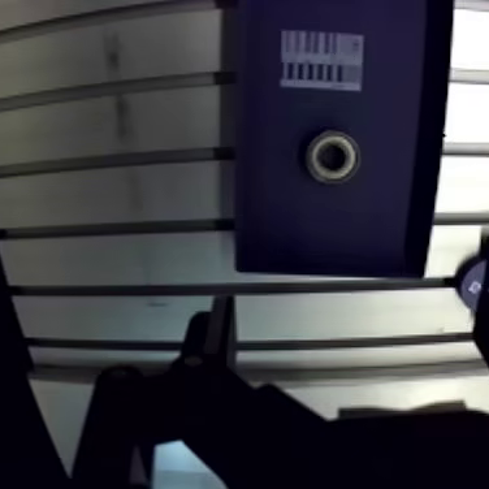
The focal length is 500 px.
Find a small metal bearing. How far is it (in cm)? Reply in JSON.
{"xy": [332, 159], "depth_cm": 31.4}
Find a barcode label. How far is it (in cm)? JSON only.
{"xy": [323, 55], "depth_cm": 29.1}
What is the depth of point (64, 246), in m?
0.355
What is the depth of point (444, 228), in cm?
33.9
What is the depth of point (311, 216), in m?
0.332
